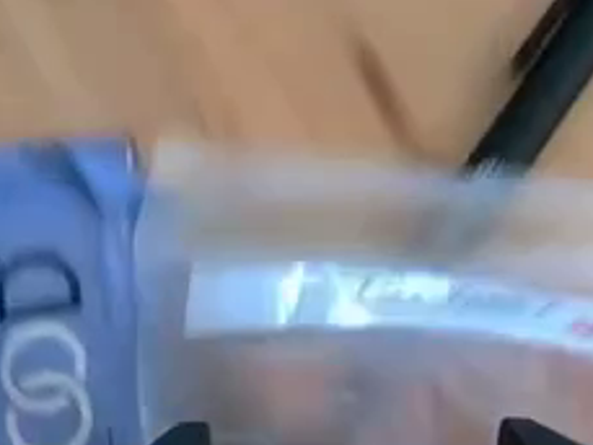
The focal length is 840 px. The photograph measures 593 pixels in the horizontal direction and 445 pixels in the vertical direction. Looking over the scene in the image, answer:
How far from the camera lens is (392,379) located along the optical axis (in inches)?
5.25

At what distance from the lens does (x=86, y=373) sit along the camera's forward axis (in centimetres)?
12.6

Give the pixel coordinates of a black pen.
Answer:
(568, 29)

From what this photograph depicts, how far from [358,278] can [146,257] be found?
0.034m

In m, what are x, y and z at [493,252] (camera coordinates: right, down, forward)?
(0.034, 0.005, 0.147)

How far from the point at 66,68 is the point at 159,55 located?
0.053ft

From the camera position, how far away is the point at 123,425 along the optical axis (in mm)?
124

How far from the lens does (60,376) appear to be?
0.412 ft

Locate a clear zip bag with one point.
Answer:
[488, 417]

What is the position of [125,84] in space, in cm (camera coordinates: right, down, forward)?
(-3.0, -2.4, 14.8)

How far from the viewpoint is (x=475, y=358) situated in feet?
0.443

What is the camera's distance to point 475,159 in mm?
150

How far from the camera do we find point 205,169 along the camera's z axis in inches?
5.74

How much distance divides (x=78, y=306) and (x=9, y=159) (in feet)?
0.092

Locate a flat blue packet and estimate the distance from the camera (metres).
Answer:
[40, 404], 0.124 metres

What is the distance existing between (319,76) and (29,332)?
0.219 feet

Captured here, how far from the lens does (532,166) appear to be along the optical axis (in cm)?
15.1
